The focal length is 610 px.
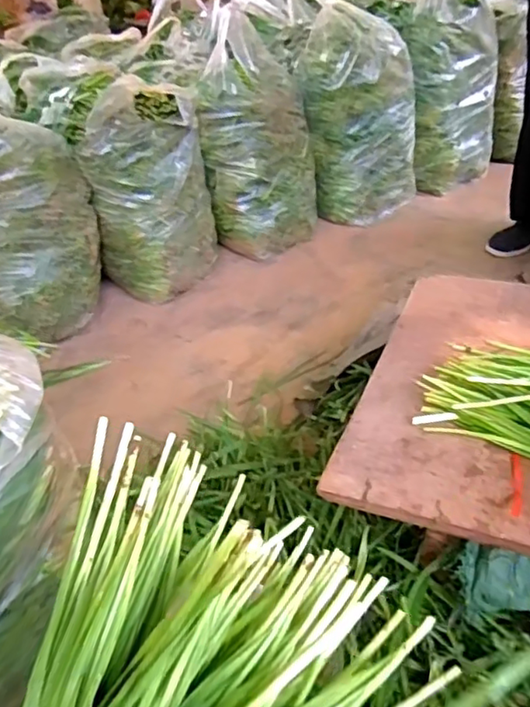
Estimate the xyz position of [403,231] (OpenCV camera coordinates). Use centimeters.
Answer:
(39.9, -35.0, 173.1)

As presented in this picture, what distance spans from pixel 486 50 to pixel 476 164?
0.322 m

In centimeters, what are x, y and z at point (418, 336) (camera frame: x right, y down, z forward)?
(18.4, -2.1, 72.5)

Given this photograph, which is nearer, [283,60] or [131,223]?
[131,223]

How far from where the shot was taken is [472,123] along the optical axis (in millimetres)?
1787

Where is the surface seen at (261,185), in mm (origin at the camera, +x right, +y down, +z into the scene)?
(-10, -437, 1568)

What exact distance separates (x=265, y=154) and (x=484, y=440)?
44.34 inches

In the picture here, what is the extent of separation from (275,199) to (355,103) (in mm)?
333

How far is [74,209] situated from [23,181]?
0.132 metres

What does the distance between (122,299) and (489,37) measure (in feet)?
4.185

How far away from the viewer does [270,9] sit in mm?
1852

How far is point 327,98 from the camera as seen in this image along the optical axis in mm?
1573

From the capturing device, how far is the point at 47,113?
1394 mm

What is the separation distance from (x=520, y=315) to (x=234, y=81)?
97.7 cm

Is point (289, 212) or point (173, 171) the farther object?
point (289, 212)

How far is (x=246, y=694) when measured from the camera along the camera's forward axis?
12.66 inches

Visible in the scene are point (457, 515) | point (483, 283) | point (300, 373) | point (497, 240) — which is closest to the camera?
point (457, 515)

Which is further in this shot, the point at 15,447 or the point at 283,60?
the point at 283,60

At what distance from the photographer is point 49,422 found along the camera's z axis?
60.6 centimetres

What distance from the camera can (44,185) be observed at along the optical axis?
1.301 m

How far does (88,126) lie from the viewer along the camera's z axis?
4.202 feet

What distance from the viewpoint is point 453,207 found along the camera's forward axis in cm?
181.5

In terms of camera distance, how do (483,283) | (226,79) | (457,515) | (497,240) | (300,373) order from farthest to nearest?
(497,240) > (226,79) > (300,373) > (483,283) > (457,515)
